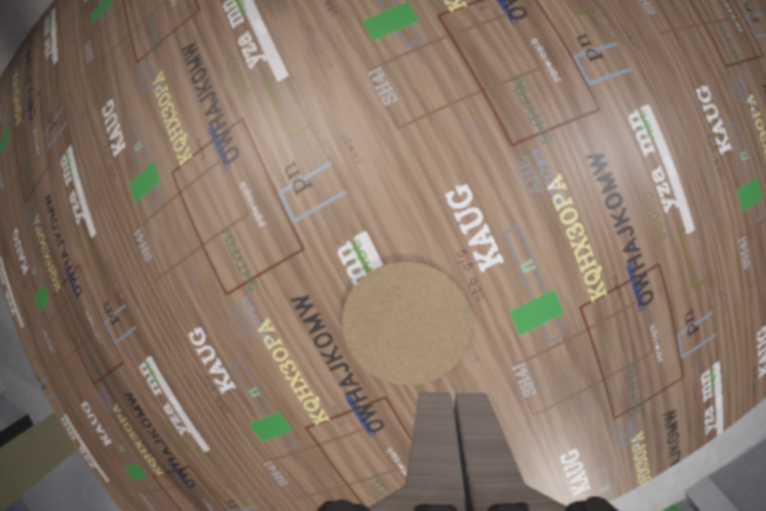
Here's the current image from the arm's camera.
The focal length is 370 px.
Please estimate the fingertips' distance from the coaster at column 407, row 323. I need it in cm. No need to be exact.
Answer:
About 16 centimeters.
How far off is pixel column 315, row 86 from the fingertips in each gripper direction? I need it in cm. No need to be exact.
Answer:
Left 9 centimeters, then up 15 centimeters, then forward 17 centimeters.
Where does pixel column 76, row 309 sit, left or right, with respect to the gripper?
Answer:
Left.
If the end effector travels 11 centimeters straight along where it's pointed, does it stop short of pixel column 76, row 309? Yes or no?
Answer:
Yes.
